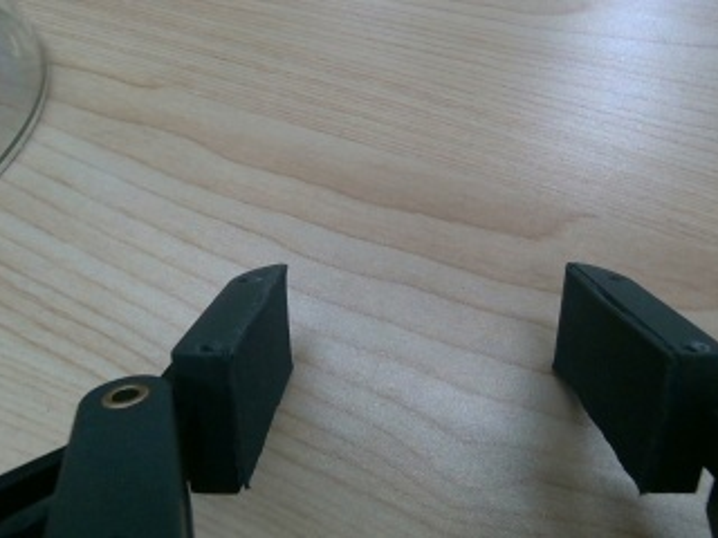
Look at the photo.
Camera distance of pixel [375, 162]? roughly 5.4 in
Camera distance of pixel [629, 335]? roughly 2.7 in
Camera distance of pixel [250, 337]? roughly 2.9 in
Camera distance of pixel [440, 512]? roughly 3.6 in
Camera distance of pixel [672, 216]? roughly 4.8 in
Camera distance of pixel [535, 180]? roughly 5.2 in
